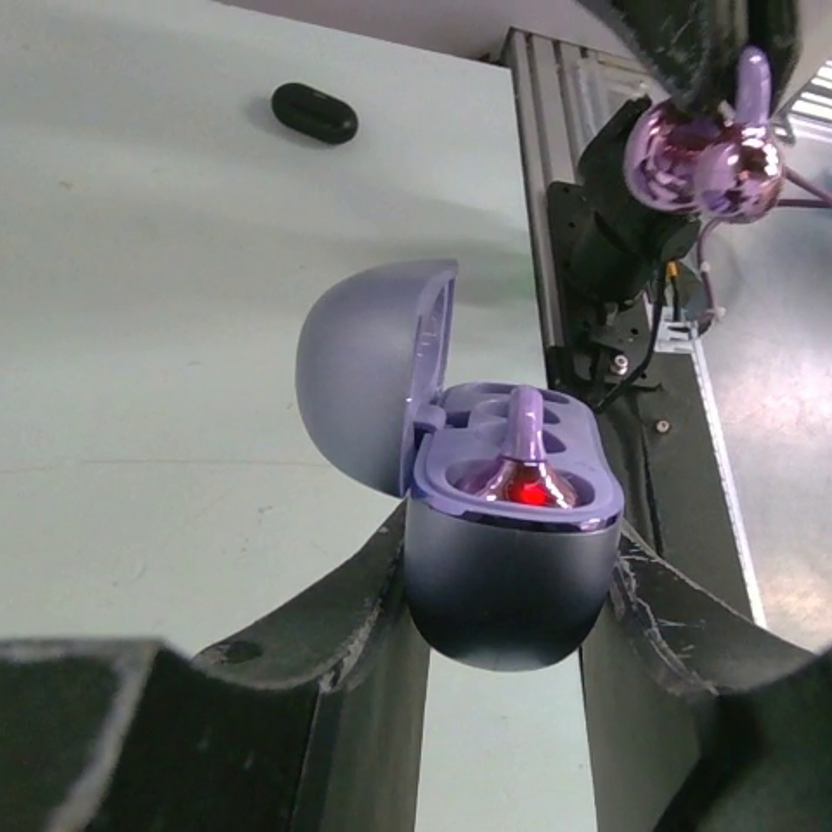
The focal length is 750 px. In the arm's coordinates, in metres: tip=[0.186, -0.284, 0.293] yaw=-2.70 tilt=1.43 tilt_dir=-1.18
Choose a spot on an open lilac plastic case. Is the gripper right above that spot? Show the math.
Open lilac plastic case: pixel (507, 494)
Spot straight below the gripper: (358, 733)
Gap right in the picture ≈ -0.017 m (measured parallel to the ground, though from here the point appears right of the landing spot)
Gap up in the picture ≈ -0.024 m (measured parallel to the ground, though from here the point appears above the landing spot)
Picture right, in the arm's axes = (cos(yaw), sin(yaw)) = (cos(-2.70), sin(-2.70)) = (-0.904, -0.427)
Picture up, in the arm's axes = (-sin(yaw), cos(yaw)) = (0.427, -0.904)
Move = gap right × picture right + gap up × picture up = -0.017 × (-0.904, -0.427) + (-0.024) × (0.427, -0.904) = (0.005, 0.029) m
New position = tip + move = (0.186, -0.284) + (0.005, 0.029) = (0.191, -0.255) m
Length of the move = √(0.005² + 0.029²) = 0.029 m
Lined up (within 0.02 m)? 0.029 ≥ 0.02, so no
